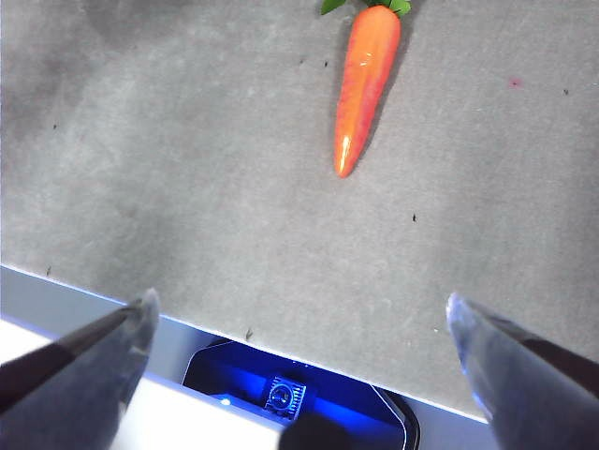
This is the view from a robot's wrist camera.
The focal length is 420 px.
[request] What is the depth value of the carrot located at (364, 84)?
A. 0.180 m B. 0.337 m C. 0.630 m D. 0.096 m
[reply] B
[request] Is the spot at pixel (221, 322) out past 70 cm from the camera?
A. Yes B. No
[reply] B
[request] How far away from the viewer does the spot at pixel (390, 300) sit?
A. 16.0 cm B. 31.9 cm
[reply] B
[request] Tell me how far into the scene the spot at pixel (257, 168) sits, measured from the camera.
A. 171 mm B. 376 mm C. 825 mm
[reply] B
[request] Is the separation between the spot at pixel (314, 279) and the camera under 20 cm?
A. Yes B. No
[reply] B
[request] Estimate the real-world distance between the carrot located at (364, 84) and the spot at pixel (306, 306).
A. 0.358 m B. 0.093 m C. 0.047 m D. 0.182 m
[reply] D
